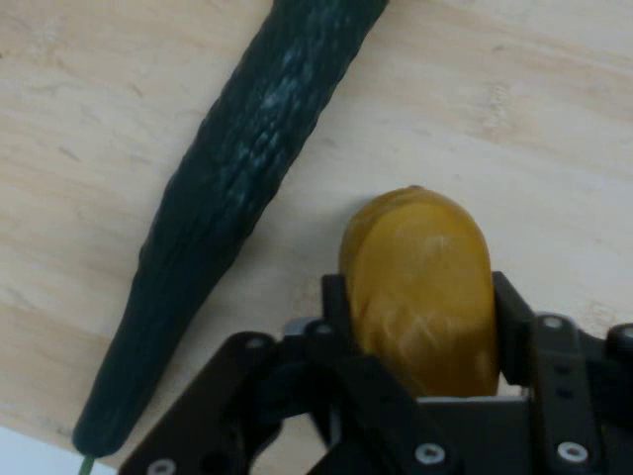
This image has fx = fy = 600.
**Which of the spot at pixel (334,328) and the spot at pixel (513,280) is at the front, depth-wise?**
The spot at pixel (334,328)

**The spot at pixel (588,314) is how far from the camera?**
22.1 centimeters

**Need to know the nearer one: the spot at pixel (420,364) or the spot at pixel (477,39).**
The spot at pixel (420,364)

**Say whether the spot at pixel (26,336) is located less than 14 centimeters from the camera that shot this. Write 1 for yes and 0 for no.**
0

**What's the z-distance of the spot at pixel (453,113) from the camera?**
23.3 centimeters

